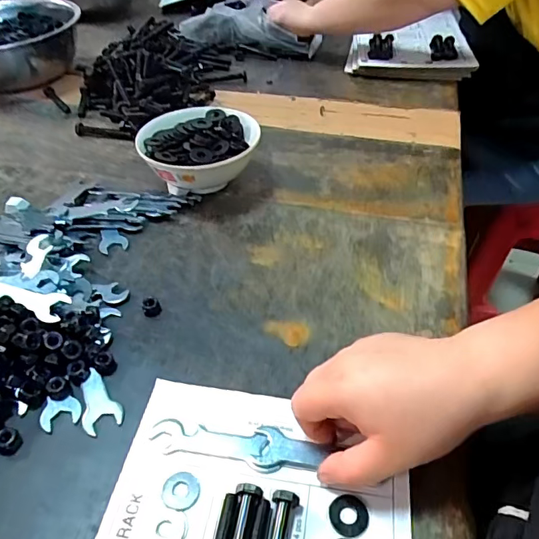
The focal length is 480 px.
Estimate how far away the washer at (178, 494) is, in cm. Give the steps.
Edges: (161, 491), (200, 491)
Actual span ≈ 2.5 cm
Span in the image = 200 - 161 = 39 px
Depth = focal length · actual span / span in the image = 480 · 2.5 / 39 = 30.8 cm
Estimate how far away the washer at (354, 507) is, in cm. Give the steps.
Edges: (348, 494), (348, 538)
Actual span ≈ 2.8 cm
Span in the image = 538 - 494 = 44 px
Depth = focal length · actual span / span in the image = 480 · 2.8 / 44 = 30.5 cm
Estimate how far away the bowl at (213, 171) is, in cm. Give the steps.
Edges: (134, 139), (260, 139)
Actual span ≈ 14.9 cm
Span in the image = 260 - 134 = 126 px
Depth = focal length · actual span / span in the image = 480 · 14.9 / 126 = 56.8 cm
